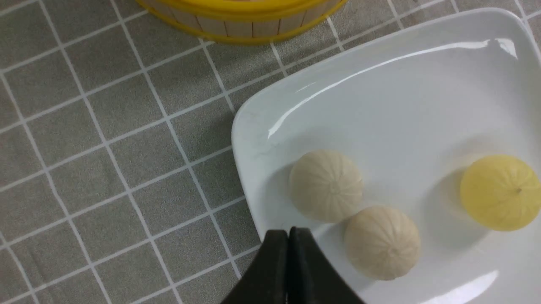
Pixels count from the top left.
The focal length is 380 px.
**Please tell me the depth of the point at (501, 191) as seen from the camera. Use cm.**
25.8 cm

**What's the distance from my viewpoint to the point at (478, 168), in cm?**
27.5 cm

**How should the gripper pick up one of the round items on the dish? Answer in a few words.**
Grip its sides gently

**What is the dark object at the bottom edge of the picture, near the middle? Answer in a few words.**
The black gripper

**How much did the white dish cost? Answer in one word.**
Unknown

